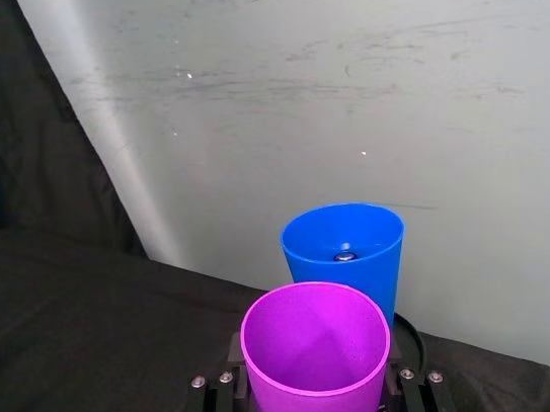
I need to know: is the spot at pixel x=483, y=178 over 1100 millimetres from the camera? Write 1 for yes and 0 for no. 0
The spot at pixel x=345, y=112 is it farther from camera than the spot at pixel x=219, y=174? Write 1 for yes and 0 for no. 0
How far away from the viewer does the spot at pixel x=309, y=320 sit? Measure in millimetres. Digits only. 157
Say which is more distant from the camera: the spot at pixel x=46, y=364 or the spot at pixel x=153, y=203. spot at pixel x=153, y=203
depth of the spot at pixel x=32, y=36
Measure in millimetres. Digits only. 743
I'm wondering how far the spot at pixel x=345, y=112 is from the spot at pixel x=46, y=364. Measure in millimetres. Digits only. 506
